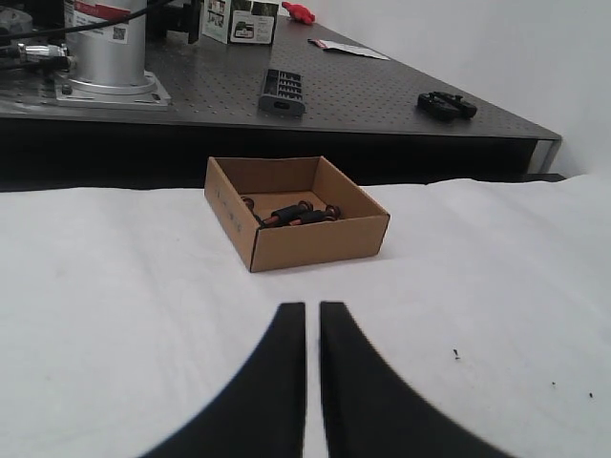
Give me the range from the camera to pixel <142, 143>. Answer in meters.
0.551 m.

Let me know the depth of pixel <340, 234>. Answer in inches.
17.9 in.

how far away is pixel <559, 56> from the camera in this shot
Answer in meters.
0.850 m.

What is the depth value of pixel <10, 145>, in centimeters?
49.0 cm.

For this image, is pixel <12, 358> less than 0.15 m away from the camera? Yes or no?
No.

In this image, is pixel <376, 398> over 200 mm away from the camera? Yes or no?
No.

